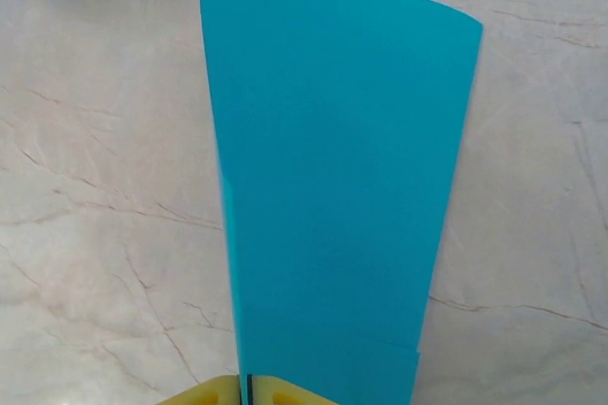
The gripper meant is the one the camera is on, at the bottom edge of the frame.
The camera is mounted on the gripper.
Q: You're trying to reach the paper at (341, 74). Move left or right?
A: right
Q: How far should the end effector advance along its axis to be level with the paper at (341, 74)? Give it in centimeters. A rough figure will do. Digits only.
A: 8
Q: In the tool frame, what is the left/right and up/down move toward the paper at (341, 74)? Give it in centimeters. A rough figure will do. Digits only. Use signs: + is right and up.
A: [3, 5]
